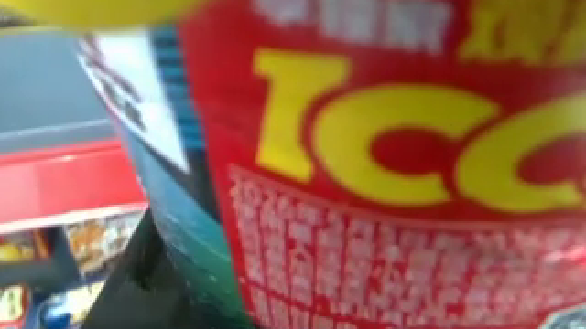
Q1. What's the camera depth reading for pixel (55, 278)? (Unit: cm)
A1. ~63.4 cm.

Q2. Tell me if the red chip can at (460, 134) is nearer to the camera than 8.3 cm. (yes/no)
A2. Yes.

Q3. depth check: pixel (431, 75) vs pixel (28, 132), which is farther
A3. Pixel (28, 132).

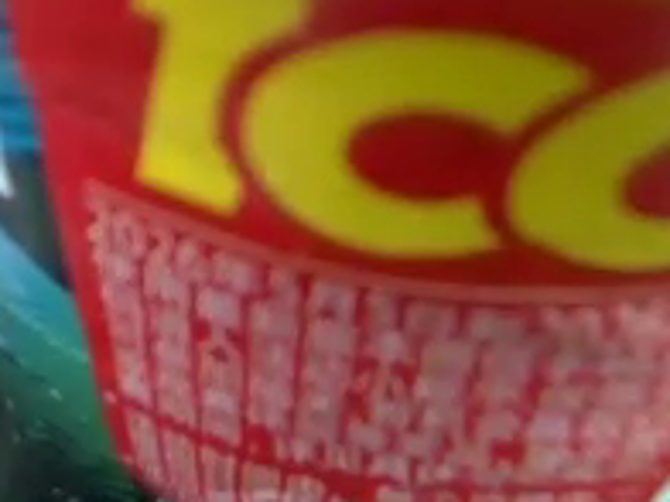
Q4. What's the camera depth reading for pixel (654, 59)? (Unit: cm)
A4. ~3.8 cm.

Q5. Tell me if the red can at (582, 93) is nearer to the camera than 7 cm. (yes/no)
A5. Yes.

